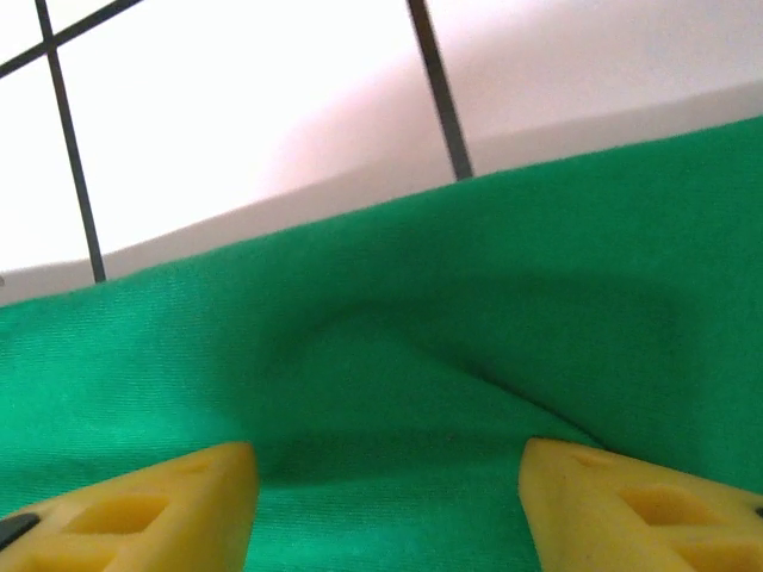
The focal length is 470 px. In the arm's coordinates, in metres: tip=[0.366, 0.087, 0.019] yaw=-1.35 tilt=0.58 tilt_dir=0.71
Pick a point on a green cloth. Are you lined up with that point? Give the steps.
Green cloth: at (388, 346)
Spot straight below the gripper: (394, 461)
Error right in the picture ≈ -0.001 m
Error up in the picture ≈ 0.024 m
Picture right, in the arm's axes = (cos(yaw), sin(yaw)) = (cos(-1.35), sin(-1.35)) = (0.219, -0.976)
Picture up, in the arm's axes = (-sin(yaw), cos(yaw)) = (0.976, 0.219)
Move = error right × picture right + error up × picture up = -0.001 × (0.219, -0.976) + 0.024 × (0.976, 0.219) = (0.023, 0.006) m
Target = tip + move = (0.366, 0.087) + (0.023, 0.006) = (0.389, 0.093) m
Length of the move = √(0.023² + 0.006²) = 0.024 m
Lined up (within 0.02 m)? 0.024 ≥ 0.02, so no
